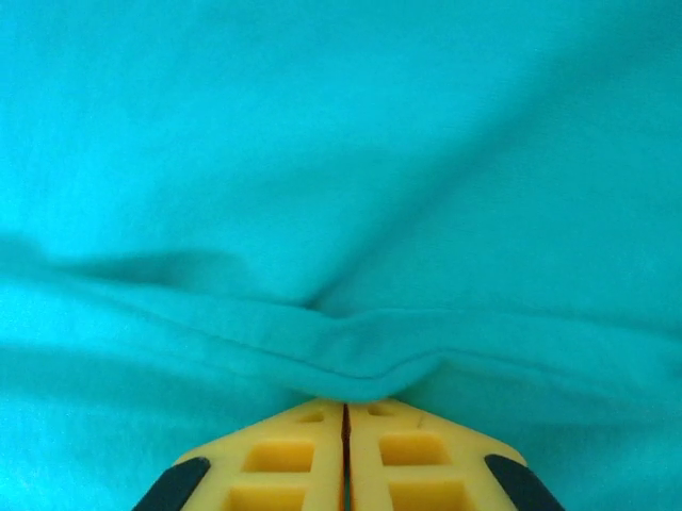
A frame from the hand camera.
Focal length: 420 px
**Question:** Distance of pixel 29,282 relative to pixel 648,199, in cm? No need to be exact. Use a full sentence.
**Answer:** Pixel 29,282 lies at a distance from pixel 648,199 of about 14 cm.

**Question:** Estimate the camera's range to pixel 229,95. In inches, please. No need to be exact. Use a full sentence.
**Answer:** The z-distance from the camera to pixel 229,95 is 3 in.

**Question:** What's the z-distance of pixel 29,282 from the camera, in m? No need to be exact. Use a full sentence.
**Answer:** Pixel 29,282 has a depth from the camera of 0.09 m.

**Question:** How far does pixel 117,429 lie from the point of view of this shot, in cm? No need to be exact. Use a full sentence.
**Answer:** The distance from the camera to pixel 117,429 is 10 cm.

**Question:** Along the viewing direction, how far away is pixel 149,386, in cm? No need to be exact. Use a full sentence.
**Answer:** The camera is separated from pixel 149,386 by 10 cm.

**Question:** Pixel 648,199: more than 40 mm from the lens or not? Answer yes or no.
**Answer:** yes

